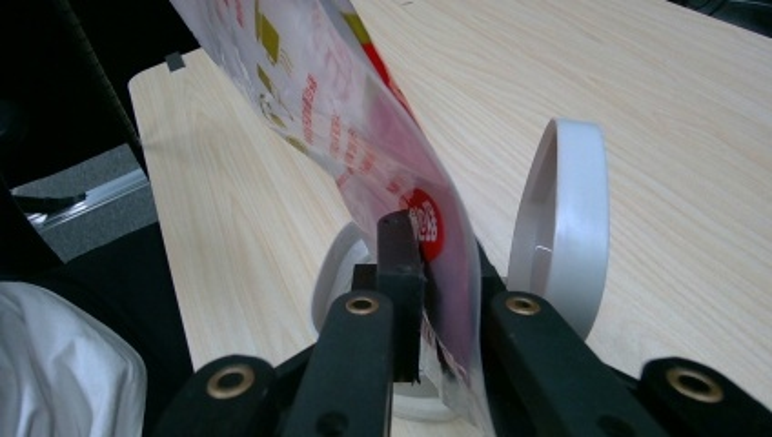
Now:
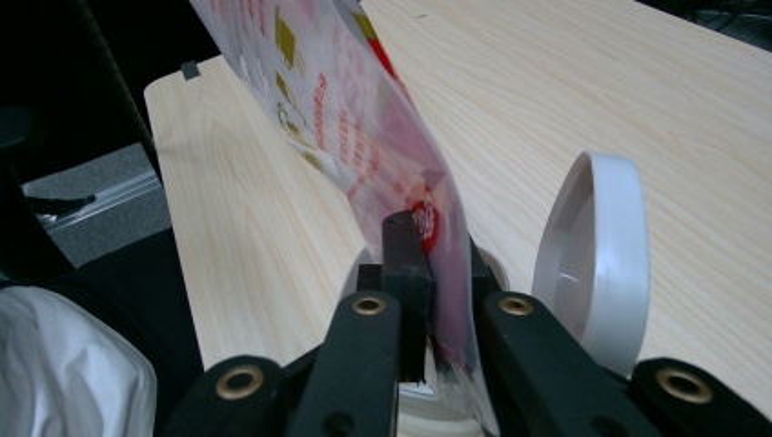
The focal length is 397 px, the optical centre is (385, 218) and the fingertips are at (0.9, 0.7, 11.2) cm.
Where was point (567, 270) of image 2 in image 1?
[542, 242]
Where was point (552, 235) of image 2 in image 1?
[528, 208]
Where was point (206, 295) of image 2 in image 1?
[193, 285]
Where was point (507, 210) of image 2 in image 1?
[491, 193]
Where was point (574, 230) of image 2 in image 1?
[548, 202]
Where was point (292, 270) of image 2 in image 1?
[278, 257]
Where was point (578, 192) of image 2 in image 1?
[550, 163]
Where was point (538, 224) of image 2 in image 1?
[517, 201]
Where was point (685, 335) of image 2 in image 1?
[668, 312]
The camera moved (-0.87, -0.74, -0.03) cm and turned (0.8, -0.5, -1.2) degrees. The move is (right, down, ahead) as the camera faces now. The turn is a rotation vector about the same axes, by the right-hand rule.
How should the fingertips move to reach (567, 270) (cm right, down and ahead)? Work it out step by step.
In image 1: (542, 242)
Lens distortion: small
Corrected for the turn = (542, 242) rotated by (-0.8, 0.5, 1.2) degrees = (546, 251)
Disparity in x = 546 - 567 = -21 px
Pixels from centre = 546 - 385 = 161 px
Depth = (focal length * move right - pixels from centre * move ahead) / disparity = (397 * (-0.87) - 161 * (-0.03)) / (-21) = (-345.39 - (-4.83)) / (-21) = -340.56 / (-21) = 16.2 cm
Right of the camera = (x - centre x) * depth / focal length = (567 - 385) * 16.2 / 397 = 7.4 cm
Down from the camera = (y - centre y) * depth / focal length = (270 - 218) * 16.2 / 397 = 2.1 cm
From the fingertips = (right, down, depth) - fingertips = (7.4, 2.1, 16.2) - (0.9, 0.7, 11.2) = (6.5, 1.4, 5.0) cm
Would the fingertips close on that exact spot? no
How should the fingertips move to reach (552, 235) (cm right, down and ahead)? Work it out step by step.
In image 1: (528, 208)
Lens distortion: small
Corrected for the turn = (528, 208) rotated by (-0.8, 0.5, 1.2) degrees = (532, 217)
Disparity in x = 532 - 552 = -20 px
Pixels from centre = 532 - 385 = 147 px
Depth = (focal length * move right - pixels from centre * move ahead) / disparity = (397 * (-0.87) - 147 * (-0.03)) / (-20) = (-345.39 - (-4.41)) / (-20) = -340.98 / (-20) = 17.0 cm
Right of the camera = (x - centre x) * depth / focal length = (552 - 385) * 17.0 / 397 = 7.2 cm
Down from the camera = (y - centre y) * depth / focal length = (235 - 218) * 17.0 / 397 = 0.7 cm
From the fingertips = (right, down, depth) - fingertips = (7.2, 0.7, 17.0) - (0.9, 0.7, 11.2) = (6.3, 0.0, 5.8) cm
Would the fingertips close on that exact spot? no
